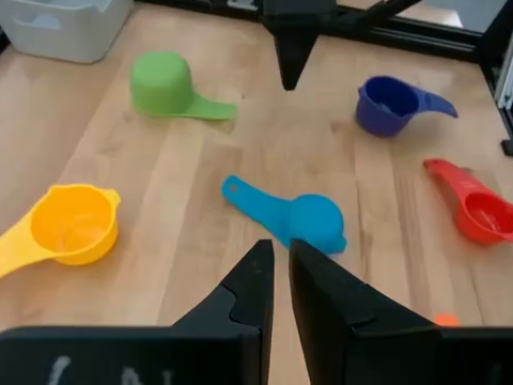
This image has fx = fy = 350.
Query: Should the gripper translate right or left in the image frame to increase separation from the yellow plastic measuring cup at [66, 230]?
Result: Right.
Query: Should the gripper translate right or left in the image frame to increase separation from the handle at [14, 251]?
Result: Right.
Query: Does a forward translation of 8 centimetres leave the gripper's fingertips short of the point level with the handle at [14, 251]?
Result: Yes.
